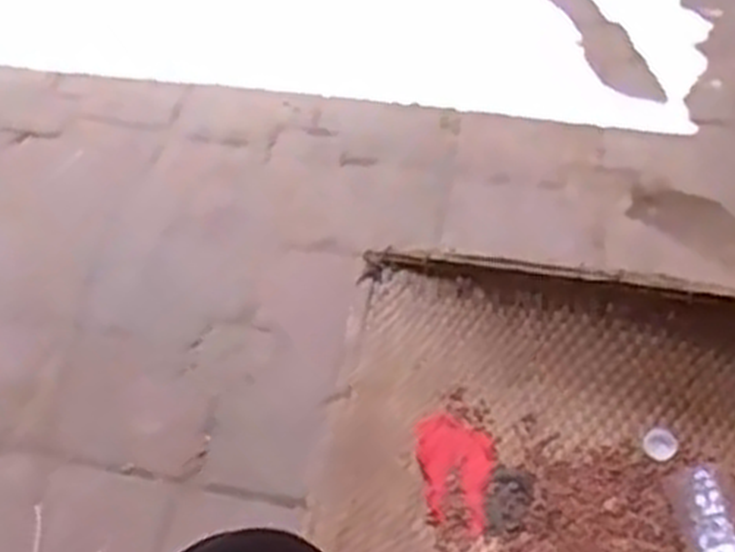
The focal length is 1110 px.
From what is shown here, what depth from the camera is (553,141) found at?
167.8cm

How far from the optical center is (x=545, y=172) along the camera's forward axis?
162.5cm

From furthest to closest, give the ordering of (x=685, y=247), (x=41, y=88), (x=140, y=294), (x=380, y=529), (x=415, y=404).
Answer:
(x=41, y=88) → (x=685, y=247) → (x=140, y=294) → (x=415, y=404) → (x=380, y=529)

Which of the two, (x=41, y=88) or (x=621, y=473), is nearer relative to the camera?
(x=621, y=473)

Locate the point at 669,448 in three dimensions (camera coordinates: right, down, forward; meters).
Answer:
(0.313, 0.181, 1.180)

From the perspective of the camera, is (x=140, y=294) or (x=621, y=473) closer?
(x=621, y=473)

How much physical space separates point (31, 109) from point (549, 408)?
910mm

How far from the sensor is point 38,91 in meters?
1.66

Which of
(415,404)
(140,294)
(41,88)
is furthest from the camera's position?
(41,88)

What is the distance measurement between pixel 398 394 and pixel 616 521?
257 millimetres

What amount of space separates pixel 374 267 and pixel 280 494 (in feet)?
1.07

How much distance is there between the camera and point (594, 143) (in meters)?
1.68

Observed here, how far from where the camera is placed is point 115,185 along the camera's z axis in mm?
1517

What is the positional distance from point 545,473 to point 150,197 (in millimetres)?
670

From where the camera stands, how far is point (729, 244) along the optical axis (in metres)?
1.47

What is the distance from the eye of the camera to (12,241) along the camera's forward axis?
4.651 feet

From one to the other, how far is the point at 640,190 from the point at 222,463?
760 millimetres

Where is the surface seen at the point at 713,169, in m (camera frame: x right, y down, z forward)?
(0.485, -0.148, 1.636)

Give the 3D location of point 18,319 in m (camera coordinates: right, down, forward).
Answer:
(-0.412, 0.050, 1.272)

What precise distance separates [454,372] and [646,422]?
0.680ft

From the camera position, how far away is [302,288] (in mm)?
1350

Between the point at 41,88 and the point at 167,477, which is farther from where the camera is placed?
the point at 41,88

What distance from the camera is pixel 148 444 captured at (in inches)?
45.18
